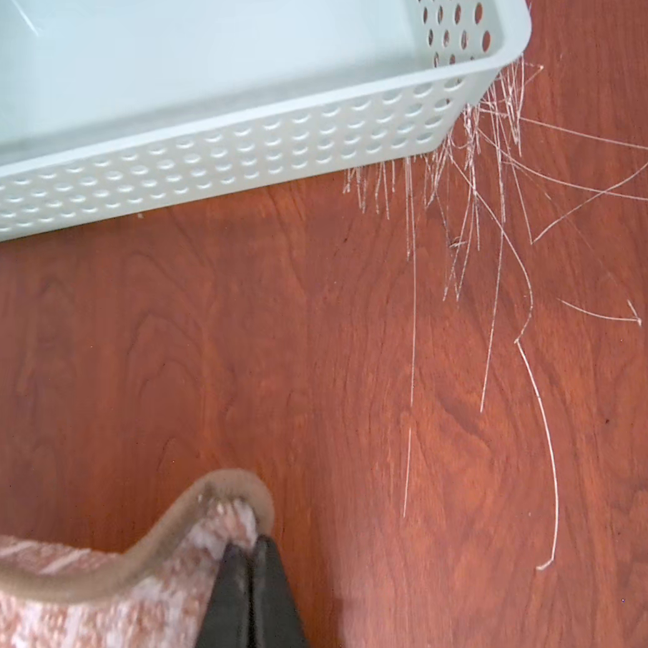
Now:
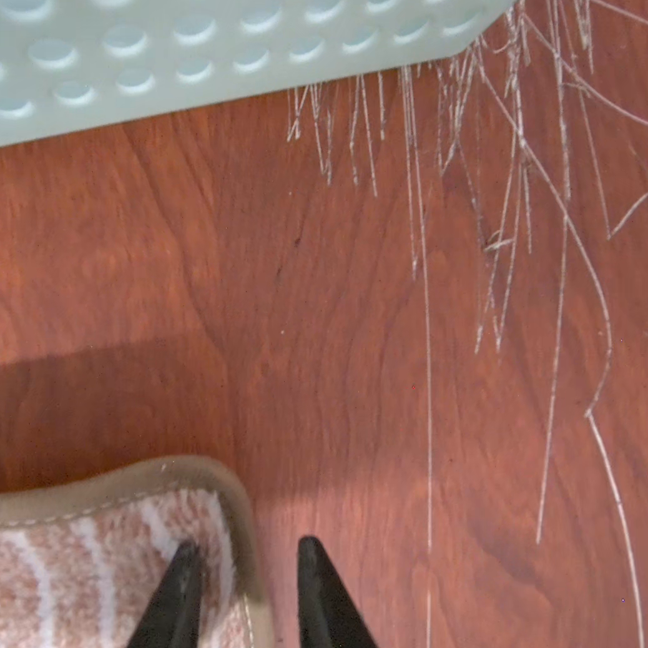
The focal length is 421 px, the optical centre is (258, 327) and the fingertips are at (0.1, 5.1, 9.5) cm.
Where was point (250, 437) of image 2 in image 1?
[315, 330]
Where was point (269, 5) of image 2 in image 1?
[328, 140]
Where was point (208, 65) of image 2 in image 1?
[305, 161]
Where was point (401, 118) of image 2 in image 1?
[404, 181]
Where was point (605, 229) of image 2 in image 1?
[529, 238]
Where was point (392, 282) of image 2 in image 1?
[395, 262]
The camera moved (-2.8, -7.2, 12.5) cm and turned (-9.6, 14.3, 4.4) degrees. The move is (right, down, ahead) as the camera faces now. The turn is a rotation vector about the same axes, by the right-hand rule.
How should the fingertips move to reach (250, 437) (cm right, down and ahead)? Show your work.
In image 1: (315, 330)
Lens distortion: small
With the camera's turn undone = (315, 330) rotated by (9.6, -14.3, -4.4) degrees = (207, 258)
Shift in y = 258 - 437 = -179 px
Pixels from centre = 258 - 327 = -69 px
Depth = (focal length · move down - pixels from centre · move ahead) / shift = (421 · (-7.2) - (-69) · 12.5) / (-179) = (-3031.2 - (-862.5)) / (-179) = -2168.7 / (-179) = 12.1 cm
Right of the camera ≈ -0.2 cm
Down from the camera ≈ 2.9 cm
From the fingertips = (right, down, depth) - fingertips = (-0.2, 2.9, 12.1) - (0.1, 5.1, 9.5) = (-0.3, -2.2, 2.6) cm
Between the fingers? no
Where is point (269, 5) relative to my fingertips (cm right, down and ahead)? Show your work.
In image 1: (328, 140)
Lens distortion: small, but non-square pixels can throw off triangulation
Depth ≈ 9.2 cm
Right of the camera ≈ 0.2 cm
Down from the camera ≈ -6.5 cm
From the fingertips = (right, down, depth) - fingertips = (0.2, -6.5, 9.2) - (0.1, 5.1, 9.5) = (0.1, -11.6, -0.3) cm
Between the fingers? no
